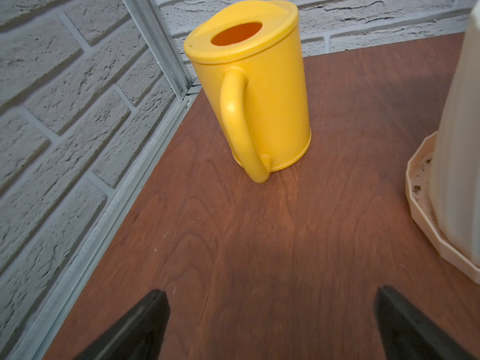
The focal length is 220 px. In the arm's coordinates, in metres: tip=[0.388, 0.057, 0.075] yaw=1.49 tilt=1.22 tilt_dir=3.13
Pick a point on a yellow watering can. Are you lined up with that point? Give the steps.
Yellow watering can: at (270, 87)
Spot straight below the gripper: (293, 327)
Error right in the image ≈ 0.002 m
Error up in the image ≈ 0.133 m
Image right, in the arm's axes = (cos(yaw), sin(yaw)) = (cos(1.49), sin(1.49)) = (0.081, 0.997)
Image up, in the arm's axes = (-sin(yaw), cos(yaw)) = (-0.997, 0.081)
Move = error right * image right + error up * image up = 0.002 * (0.081, 0.997) + 0.133 * (-0.997, 0.081) = (-0.132, 0.013) m
Target = tip + move = (0.388, 0.057) + (-0.132, 0.013) = (0.256, 0.070) m
Length of the move = sqrt((-0.132)^2 + 0.013^2) = 0.133 m
Lined up (within 0.02 m)? 0.133 >= 0.02, so no
